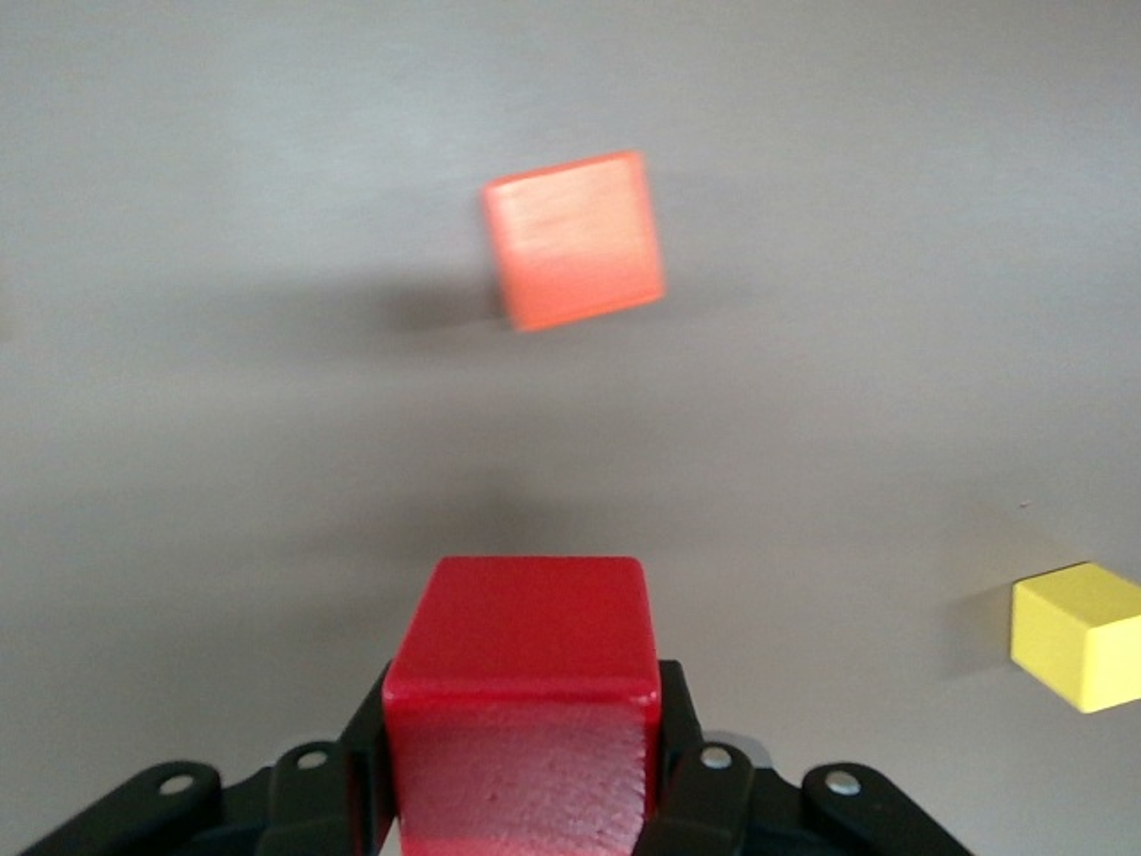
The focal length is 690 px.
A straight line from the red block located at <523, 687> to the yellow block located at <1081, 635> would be 328 mm long.
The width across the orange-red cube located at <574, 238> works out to 57 mm.
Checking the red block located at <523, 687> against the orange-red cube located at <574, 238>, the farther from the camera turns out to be the orange-red cube.
